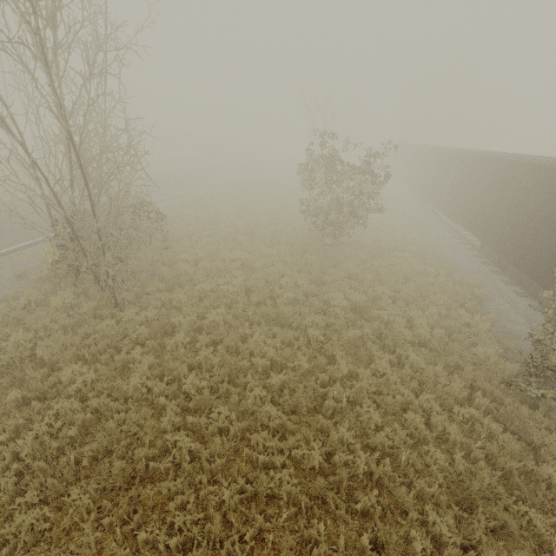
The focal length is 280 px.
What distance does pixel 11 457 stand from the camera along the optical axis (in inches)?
194

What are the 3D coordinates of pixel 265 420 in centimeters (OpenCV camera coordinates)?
(-25, 285, 557)

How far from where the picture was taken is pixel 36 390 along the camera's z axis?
6.07 m

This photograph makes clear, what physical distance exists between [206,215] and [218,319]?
36.3 ft

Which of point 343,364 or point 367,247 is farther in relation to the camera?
point 367,247

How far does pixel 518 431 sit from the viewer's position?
6.35 m

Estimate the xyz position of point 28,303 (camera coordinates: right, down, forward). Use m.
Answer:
(-7.88, 0.81, 8.77)

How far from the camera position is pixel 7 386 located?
630 centimetres

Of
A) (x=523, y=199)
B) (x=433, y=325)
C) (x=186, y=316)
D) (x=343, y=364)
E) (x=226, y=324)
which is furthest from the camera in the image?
(x=523, y=199)

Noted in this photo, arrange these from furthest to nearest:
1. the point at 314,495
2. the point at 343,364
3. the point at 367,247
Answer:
the point at 367,247 > the point at 343,364 > the point at 314,495

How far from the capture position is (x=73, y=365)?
21.0 ft

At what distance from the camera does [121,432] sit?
18.6 feet

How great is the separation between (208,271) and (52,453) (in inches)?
282

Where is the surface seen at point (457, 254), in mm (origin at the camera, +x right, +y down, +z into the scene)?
(9871, -1267, 15297)

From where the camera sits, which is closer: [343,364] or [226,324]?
[343,364]

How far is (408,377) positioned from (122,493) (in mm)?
6664

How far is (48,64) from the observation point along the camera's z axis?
579cm

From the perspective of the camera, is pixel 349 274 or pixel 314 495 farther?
pixel 349 274

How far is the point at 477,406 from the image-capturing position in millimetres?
6855

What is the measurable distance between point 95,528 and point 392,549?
4.49m
